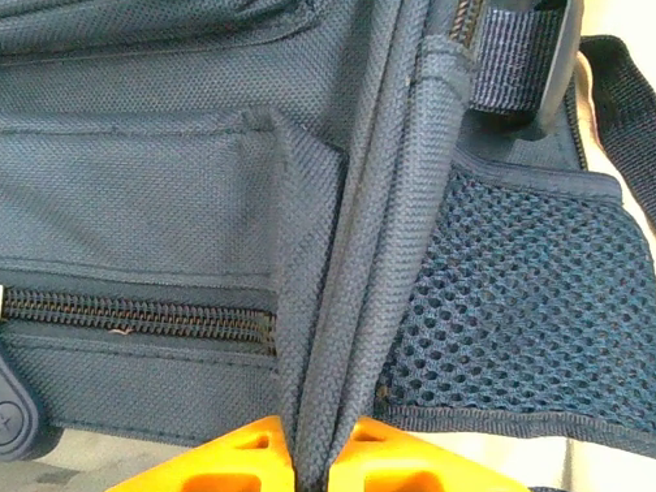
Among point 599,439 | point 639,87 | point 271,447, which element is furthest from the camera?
point 639,87

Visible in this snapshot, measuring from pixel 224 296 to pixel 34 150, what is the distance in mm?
53

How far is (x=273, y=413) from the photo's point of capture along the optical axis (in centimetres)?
9.8

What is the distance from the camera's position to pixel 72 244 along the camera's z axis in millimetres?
107

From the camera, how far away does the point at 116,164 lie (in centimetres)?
10.4

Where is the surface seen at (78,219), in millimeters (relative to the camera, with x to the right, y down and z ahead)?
(-54, -6, 106)

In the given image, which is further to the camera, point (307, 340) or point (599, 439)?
point (599, 439)

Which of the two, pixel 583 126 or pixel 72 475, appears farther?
pixel 583 126

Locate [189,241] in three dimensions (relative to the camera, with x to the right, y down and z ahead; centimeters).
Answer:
(-2.9, -0.1, 10.4)

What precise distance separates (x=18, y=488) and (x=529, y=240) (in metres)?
0.121

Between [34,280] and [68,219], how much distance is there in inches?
0.62

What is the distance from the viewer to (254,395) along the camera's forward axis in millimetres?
99

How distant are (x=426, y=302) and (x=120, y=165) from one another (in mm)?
69

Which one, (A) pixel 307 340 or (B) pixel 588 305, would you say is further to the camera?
(B) pixel 588 305

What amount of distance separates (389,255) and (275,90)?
0.046m

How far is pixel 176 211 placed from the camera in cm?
10.3

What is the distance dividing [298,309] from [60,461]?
6.5 cm

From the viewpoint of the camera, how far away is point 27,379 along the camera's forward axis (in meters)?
0.103

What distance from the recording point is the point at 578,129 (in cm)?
14.5

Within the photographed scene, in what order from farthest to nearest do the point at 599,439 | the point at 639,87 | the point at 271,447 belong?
the point at 639,87
the point at 599,439
the point at 271,447

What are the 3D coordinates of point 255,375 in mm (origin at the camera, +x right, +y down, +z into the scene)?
(-14, 26, 100)

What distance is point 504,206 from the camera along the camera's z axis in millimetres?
118

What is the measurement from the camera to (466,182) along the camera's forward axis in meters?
0.119
